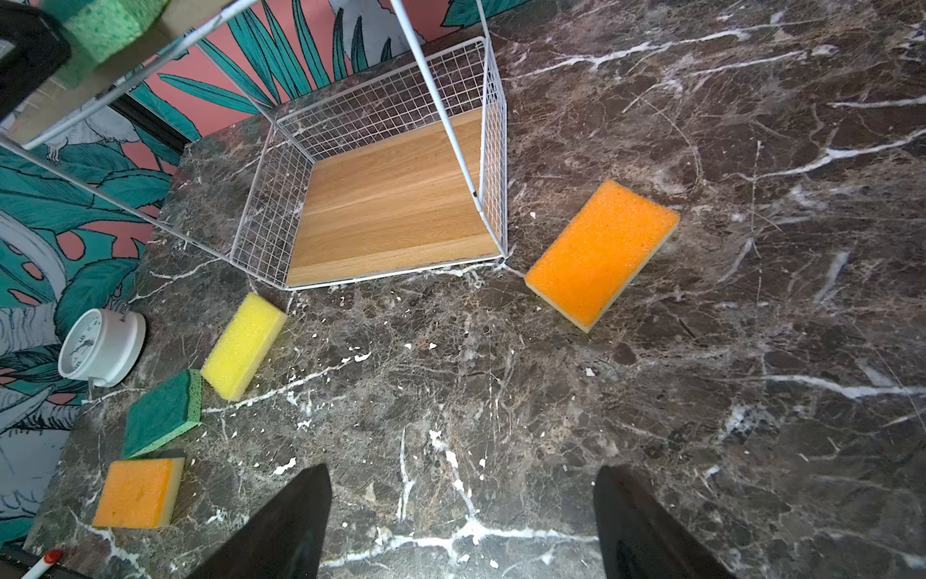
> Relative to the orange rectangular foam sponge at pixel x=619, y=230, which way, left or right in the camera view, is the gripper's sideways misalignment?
left
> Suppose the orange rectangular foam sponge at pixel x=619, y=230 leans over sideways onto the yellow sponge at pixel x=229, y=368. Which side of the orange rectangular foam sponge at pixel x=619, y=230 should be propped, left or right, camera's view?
left
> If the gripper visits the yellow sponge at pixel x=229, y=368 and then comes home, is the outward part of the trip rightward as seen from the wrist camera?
no
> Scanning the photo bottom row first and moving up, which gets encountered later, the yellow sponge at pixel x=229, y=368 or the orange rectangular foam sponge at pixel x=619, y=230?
the orange rectangular foam sponge
